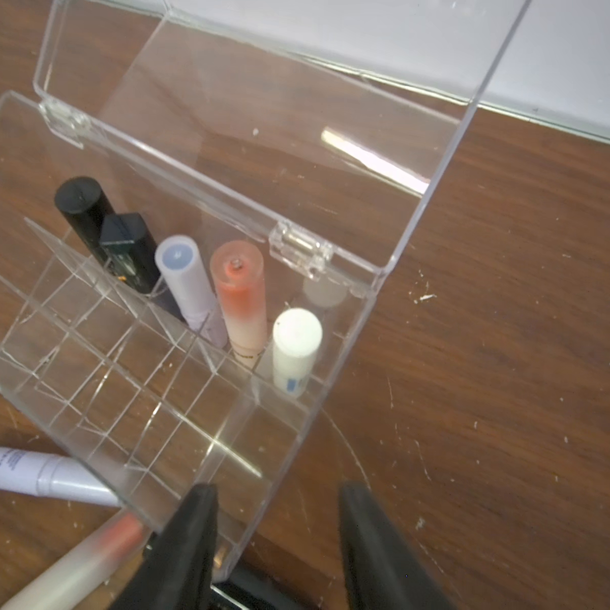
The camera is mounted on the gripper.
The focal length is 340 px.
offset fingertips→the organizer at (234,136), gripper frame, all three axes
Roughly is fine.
left: 3 centimeters, then up: 8 centimeters, then forward: 27 centimeters
